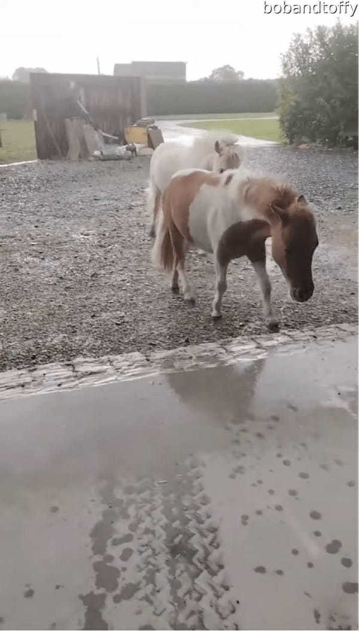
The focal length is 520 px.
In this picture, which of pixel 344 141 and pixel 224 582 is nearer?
pixel 224 582

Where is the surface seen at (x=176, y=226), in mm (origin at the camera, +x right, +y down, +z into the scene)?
(-18, -608, 3529)

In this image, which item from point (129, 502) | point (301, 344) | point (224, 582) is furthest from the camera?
point (301, 344)

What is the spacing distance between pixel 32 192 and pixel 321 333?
19.4 feet

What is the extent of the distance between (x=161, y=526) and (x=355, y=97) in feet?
43.0

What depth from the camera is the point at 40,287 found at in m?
4.05

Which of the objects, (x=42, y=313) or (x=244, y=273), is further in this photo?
(x=244, y=273)

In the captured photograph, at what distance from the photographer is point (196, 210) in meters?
3.29

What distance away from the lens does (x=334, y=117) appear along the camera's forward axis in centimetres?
1292

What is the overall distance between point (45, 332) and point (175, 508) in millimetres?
1728

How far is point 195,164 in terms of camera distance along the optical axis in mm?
4684

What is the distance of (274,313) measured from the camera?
11.0ft

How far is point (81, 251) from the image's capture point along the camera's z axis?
4.98 metres

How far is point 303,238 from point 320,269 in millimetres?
1986

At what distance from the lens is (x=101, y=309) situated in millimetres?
3635

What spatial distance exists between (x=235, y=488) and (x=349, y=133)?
12760 mm

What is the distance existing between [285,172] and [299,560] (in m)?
8.83

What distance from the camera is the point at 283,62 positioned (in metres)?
13.5

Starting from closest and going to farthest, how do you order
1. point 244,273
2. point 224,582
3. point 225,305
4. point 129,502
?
point 224,582 < point 129,502 < point 225,305 < point 244,273

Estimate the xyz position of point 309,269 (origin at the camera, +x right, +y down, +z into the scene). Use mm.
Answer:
(690, -243, 2754)

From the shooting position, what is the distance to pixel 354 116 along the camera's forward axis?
12.5 m

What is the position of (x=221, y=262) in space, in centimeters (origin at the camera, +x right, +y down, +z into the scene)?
(27, -34, 329)
